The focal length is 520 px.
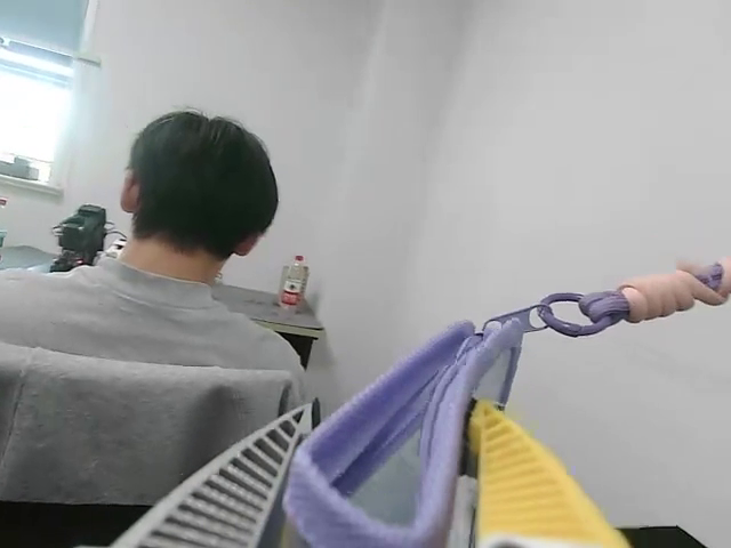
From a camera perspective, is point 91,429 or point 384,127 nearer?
point 91,429

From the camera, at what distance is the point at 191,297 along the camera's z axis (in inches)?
24.94

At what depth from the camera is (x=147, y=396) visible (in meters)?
0.54

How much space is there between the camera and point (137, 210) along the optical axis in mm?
652

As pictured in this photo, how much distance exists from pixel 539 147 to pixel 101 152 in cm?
157.6

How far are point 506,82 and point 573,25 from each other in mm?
280

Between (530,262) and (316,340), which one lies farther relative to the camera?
(316,340)

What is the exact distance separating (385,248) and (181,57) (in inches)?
41.78

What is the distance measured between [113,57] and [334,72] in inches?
32.46

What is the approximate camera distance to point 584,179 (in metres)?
1.11

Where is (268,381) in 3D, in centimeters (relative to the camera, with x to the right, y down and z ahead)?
(-9.7, 13.0, 60.3)

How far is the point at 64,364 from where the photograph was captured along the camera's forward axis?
1.706ft

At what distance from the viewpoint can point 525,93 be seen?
1423 millimetres

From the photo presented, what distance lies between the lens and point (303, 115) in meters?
2.05

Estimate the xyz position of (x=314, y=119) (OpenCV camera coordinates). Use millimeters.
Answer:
(-150, -597, 2058)

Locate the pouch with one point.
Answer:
[377, 458]

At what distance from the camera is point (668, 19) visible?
98.1 centimetres

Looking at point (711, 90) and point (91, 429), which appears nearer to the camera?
point (91, 429)
